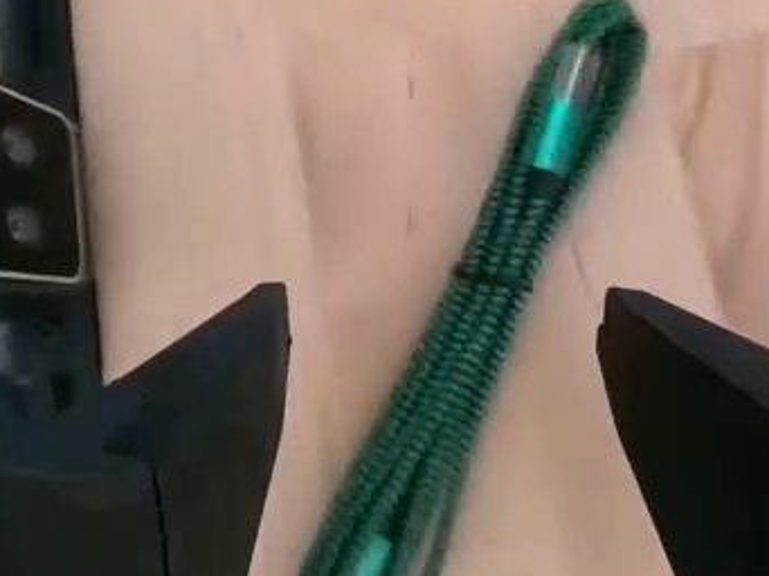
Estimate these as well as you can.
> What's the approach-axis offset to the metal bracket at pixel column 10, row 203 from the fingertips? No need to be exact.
4 cm
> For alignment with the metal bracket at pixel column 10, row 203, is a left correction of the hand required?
Yes
